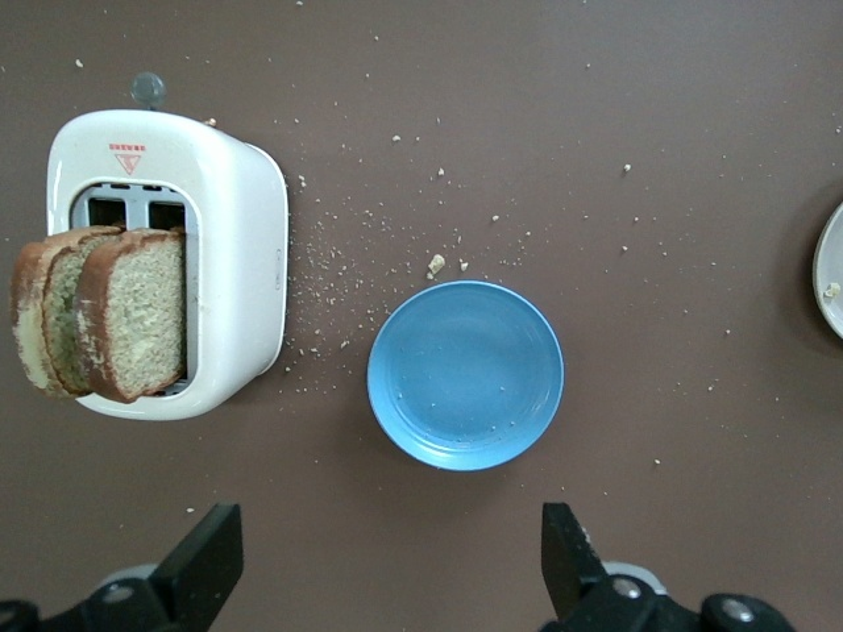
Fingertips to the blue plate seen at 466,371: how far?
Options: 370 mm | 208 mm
370 mm

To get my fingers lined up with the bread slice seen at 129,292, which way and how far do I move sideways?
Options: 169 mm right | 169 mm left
169 mm left

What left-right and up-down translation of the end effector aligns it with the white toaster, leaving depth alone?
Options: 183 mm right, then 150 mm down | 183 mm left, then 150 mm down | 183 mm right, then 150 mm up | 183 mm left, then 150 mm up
183 mm left, then 150 mm up

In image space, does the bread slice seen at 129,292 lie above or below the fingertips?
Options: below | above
above

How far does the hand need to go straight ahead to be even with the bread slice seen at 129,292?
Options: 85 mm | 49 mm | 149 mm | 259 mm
149 mm

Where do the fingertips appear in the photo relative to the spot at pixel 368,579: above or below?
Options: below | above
above

